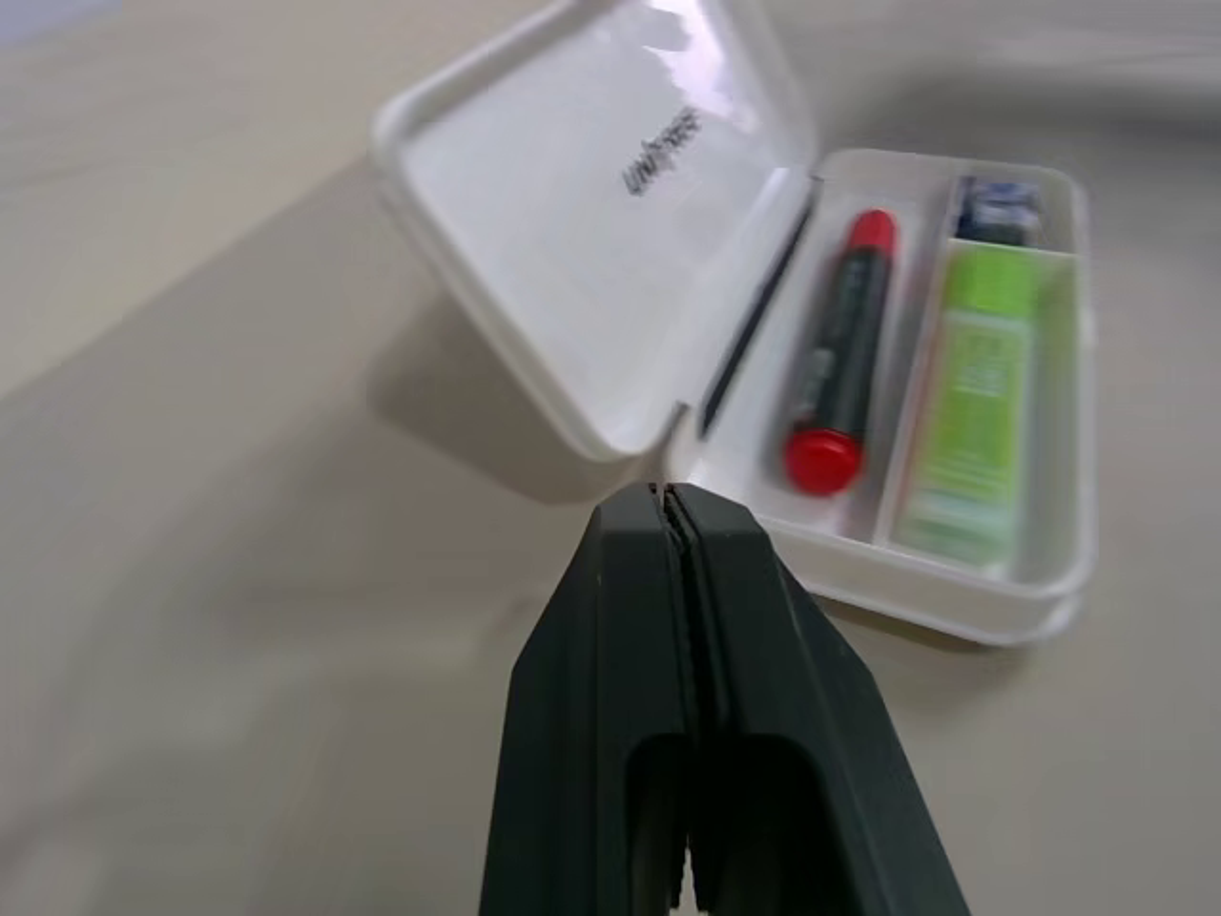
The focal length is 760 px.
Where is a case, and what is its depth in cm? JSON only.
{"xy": [613, 182], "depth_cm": 18.3}
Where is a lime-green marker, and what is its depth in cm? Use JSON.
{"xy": [960, 514], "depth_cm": 16.2}
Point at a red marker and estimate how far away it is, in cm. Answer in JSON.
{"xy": [825, 449], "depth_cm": 17.4}
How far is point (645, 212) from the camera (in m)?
0.192
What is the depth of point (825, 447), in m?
0.174
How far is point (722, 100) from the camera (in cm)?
23.5
